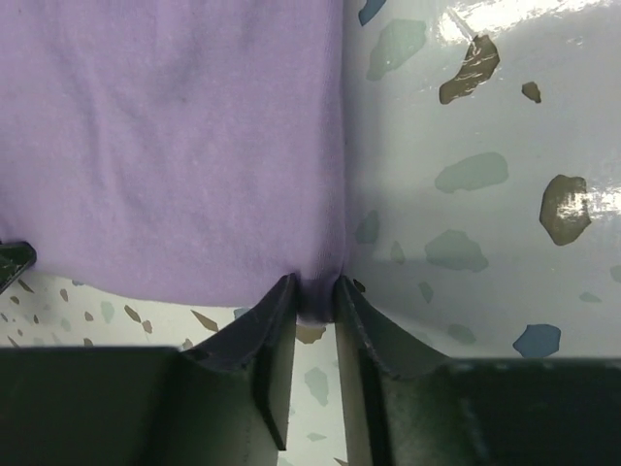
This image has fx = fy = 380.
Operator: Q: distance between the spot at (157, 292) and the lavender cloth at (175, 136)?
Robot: 0.079 m
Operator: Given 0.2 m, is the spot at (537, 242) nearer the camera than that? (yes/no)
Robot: Yes
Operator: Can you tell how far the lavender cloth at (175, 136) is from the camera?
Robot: 0.150 m
